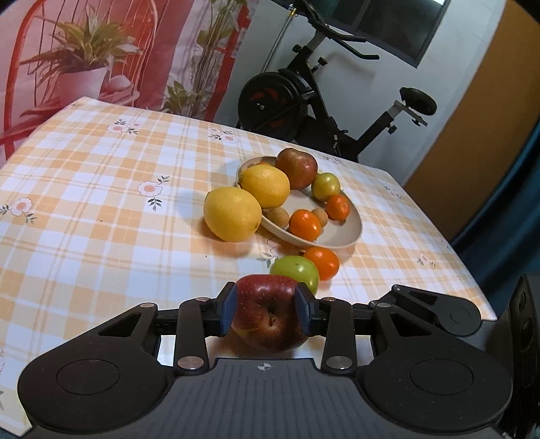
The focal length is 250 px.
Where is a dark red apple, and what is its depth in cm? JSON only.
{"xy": [267, 316], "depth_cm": 14.2}
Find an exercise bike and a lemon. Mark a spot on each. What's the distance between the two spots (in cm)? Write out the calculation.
Exercise bike: pixel (304, 101), depth ~ 125.8 cm
Lemon: pixel (265, 186), depth ~ 29.6 cm
Difference in the image plane ~ 68.6 cm
Depth difference = 125.8 - 29.6 = 96.2 cm
Distance = sqrt(difference in the image plane**2 + depth difference**2) = sqrt(68.6**2 + 96.2**2) = 118.2 cm
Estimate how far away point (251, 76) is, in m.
1.49
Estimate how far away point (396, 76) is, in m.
1.15
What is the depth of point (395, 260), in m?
0.37
